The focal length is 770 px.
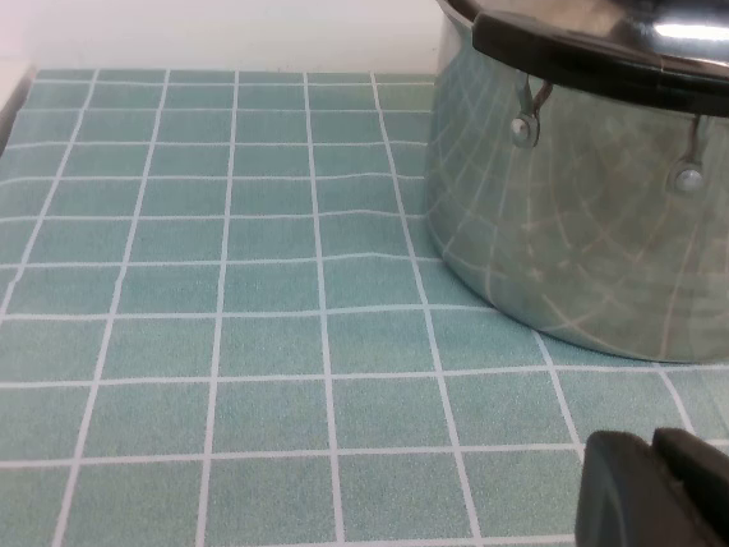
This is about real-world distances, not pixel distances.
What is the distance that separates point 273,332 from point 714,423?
188mm

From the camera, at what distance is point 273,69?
1.886 feet

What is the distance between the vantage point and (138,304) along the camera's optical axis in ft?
1.16

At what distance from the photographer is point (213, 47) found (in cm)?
56.1

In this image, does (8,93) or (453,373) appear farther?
(8,93)

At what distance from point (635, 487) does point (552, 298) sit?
24.9 centimetres

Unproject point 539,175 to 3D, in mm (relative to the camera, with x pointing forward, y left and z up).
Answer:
(307, -69, 38)

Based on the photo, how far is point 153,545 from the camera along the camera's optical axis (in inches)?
10.29

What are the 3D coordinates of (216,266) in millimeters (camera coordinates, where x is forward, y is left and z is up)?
(380, 73, 3)

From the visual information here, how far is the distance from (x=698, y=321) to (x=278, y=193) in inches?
8.88

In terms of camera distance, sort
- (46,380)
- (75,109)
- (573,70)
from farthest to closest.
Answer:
1. (75,109)
2. (46,380)
3. (573,70)

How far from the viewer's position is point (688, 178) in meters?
0.28

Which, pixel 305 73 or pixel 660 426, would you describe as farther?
pixel 305 73

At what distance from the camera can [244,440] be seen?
0.976 ft

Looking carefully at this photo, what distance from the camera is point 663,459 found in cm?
10.0

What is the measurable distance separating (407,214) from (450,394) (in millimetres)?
133

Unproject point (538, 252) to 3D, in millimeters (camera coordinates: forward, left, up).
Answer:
(328, -73, 9)

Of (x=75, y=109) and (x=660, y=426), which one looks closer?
(x=660, y=426)

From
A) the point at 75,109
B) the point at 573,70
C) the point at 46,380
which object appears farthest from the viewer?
the point at 75,109

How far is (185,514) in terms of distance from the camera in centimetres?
27.1

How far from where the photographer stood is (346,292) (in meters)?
0.37

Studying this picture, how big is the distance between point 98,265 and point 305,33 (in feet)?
0.87

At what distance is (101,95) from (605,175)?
359mm
